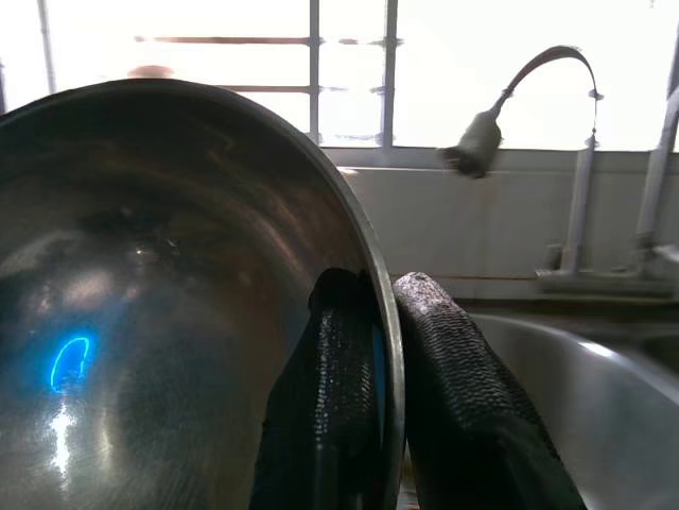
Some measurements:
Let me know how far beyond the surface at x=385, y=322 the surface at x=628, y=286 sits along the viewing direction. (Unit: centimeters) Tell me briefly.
About 43.1 cm.
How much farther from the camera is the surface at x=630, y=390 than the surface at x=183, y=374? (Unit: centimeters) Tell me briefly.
By about 32.3 cm.
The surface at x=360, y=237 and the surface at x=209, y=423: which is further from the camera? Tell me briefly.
Probably the surface at x=209, y=423.
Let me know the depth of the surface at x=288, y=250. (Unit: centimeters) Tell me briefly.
The surface at x=288, y=250 sits about 11.7 cm away.
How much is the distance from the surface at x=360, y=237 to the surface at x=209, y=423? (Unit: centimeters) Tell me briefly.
It comes to 7.6 cm.
